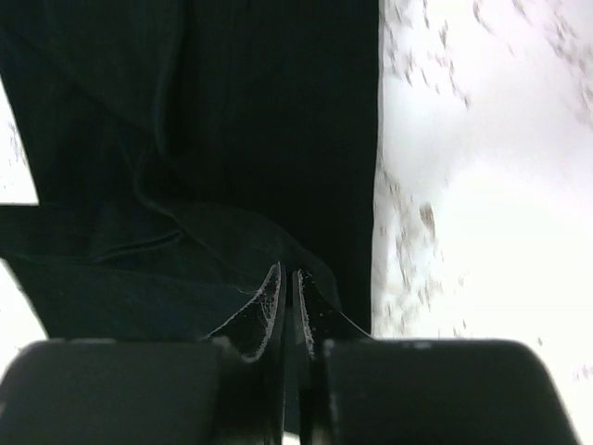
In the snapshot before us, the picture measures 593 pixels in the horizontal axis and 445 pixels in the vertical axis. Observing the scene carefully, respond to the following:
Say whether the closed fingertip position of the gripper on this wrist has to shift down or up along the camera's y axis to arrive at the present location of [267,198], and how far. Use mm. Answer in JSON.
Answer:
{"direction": "up", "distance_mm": 36}

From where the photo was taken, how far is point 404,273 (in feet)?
0.700

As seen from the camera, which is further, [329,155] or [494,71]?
[329,155]

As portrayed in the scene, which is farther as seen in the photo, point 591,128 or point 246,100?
point 246,100

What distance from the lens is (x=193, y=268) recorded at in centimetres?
24.5

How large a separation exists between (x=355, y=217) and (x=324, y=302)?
0.115m

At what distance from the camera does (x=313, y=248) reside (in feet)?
0.729

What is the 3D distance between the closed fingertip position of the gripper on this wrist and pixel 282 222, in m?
0.078

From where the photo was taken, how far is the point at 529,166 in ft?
0.581

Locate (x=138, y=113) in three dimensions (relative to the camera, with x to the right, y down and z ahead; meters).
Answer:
(-0.099, -0.069, 0.228)

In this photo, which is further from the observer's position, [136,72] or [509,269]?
[136,72]

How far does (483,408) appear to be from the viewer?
0.030 metres

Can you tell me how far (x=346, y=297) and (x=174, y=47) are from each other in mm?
179

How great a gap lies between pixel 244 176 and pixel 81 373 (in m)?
0.194

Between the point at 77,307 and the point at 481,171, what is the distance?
0.991ft

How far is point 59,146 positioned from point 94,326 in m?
0.141

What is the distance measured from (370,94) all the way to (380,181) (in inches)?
1.84

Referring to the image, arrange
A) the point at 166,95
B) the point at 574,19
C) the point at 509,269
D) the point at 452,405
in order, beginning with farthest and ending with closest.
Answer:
1. the point at 166,95
2. the point at 509,269
3. the point at 574,19
4. the point at 452,405

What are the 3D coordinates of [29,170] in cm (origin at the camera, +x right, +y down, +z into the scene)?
(-20.6, -4.1, 27.8)

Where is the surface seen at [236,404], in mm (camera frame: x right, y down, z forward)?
(-6, 20, 40)

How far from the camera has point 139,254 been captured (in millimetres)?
251

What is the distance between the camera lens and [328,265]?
8.77 inches

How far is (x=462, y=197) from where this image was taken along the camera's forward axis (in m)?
0.191

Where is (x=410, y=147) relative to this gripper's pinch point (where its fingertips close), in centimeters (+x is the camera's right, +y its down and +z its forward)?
(6.3, -6.1, 4.3)

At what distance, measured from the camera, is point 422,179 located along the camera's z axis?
0.638 feet

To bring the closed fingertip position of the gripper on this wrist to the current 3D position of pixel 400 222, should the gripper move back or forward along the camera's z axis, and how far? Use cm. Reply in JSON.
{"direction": "forward", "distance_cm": 5.6}

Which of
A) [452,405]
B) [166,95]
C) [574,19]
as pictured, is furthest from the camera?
[166,95]
